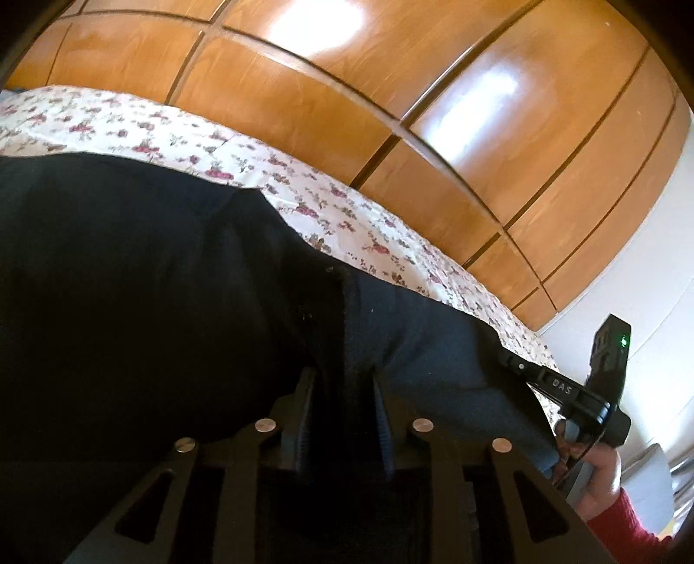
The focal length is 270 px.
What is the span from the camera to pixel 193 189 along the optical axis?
0.14 metres

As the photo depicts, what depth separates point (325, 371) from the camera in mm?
121

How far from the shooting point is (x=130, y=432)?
0.210 ft

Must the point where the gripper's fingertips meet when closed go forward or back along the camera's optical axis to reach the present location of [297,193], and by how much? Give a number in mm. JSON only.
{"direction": "forward", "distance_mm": 155}

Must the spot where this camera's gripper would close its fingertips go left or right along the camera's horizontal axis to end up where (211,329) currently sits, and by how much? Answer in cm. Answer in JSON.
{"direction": "left", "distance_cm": 5.6}

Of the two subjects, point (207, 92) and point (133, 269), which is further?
point (207, 92)

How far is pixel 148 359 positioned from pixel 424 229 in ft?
1.91

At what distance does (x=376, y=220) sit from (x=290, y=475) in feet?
1.23

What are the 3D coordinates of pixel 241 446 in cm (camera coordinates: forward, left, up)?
(6.5, 2.8, -4.1)

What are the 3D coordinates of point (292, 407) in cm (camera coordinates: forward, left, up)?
(8.7, 1.7, -3.6)

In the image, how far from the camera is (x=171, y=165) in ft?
0.60

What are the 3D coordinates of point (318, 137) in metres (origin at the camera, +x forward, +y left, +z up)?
(0.393, 0.040, 0.283)

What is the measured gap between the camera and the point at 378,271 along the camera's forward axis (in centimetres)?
27.3

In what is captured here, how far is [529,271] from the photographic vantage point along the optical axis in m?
0.72

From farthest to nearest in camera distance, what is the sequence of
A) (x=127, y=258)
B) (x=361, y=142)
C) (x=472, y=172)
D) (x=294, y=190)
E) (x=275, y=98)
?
1. (x=472, y=172)
2. (x=361, y=142)
3. (x=275, y=98)
4. (x=294, y=190)
5. (x=127, y=258)

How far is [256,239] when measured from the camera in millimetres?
149

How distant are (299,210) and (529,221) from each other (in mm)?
655

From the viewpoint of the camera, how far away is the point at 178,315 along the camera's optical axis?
9.8cm

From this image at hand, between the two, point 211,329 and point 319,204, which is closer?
point 211,329

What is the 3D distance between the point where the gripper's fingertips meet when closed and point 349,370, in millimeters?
13

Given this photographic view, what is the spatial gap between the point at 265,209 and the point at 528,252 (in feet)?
2.62

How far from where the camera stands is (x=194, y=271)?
11.4cm

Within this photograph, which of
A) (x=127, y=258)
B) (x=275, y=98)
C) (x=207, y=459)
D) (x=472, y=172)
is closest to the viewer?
(x=207, y=459)

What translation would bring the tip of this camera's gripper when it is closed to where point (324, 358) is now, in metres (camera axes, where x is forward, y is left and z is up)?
(-0.006, 0.008, 0.009)

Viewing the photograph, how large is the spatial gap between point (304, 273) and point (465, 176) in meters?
0.50

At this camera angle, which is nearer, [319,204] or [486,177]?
[319,204]

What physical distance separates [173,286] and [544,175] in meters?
0.76
